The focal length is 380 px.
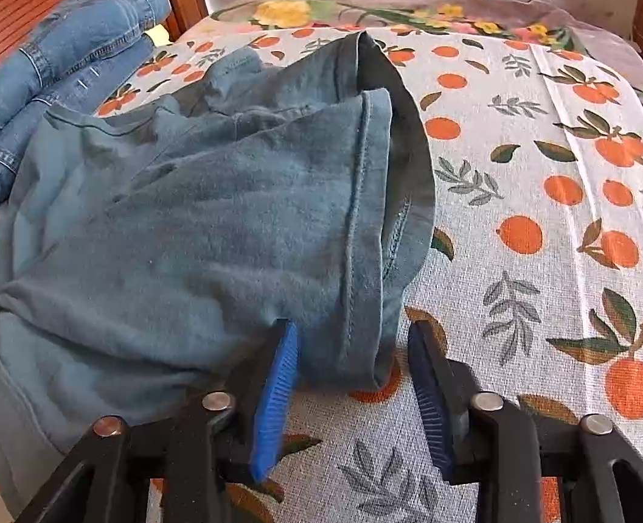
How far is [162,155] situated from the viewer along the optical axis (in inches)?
7.81

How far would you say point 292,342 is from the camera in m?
0.112

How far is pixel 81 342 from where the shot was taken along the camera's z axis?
12.7cm

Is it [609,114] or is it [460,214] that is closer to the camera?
[460,214]

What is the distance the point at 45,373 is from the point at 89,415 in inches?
1.12

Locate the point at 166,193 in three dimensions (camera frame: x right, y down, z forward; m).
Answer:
(-0.072, -0.030, 0.161)

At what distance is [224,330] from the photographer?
4.97 inches

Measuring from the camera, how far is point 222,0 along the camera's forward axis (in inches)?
70.30

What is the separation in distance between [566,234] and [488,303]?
0.166 feet

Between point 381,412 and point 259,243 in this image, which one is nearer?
point 381,412

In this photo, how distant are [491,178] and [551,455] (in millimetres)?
130

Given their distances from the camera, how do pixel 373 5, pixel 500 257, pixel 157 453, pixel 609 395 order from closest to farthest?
pixel 157 453 → pixel 609 395 → pixel 500 257 → pixel 373 5

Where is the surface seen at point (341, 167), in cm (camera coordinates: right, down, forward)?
(0.8, -3.8, 14.8)

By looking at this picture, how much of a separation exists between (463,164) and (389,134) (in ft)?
0.141

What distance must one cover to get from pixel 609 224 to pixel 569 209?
22 millimetres

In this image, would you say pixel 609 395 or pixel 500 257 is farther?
pixel 500 257

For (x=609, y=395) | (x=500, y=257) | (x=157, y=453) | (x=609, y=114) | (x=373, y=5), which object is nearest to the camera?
(x=157, y=453)

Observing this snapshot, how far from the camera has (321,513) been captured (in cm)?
9.6

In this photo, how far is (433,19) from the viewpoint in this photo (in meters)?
0.873

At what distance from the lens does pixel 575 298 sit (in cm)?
11.8

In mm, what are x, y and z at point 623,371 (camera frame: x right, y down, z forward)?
(106, 42, 98)

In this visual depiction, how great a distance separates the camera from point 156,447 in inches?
2.77

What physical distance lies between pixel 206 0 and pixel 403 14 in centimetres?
154.9
